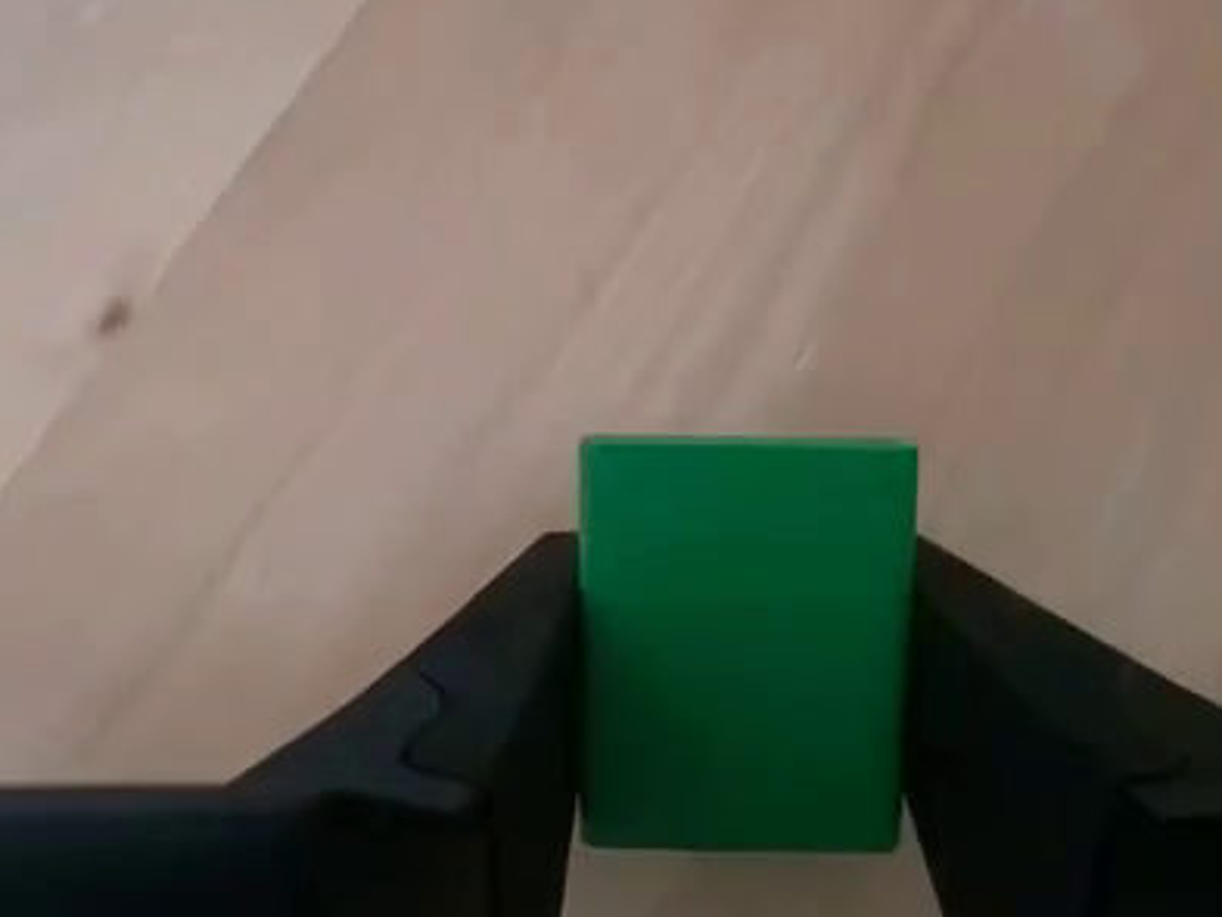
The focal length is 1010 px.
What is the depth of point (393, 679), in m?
0.073
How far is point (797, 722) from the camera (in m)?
0.090
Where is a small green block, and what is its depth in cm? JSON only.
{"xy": [747, 638], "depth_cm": 8.9}
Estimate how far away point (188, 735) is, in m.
0.117
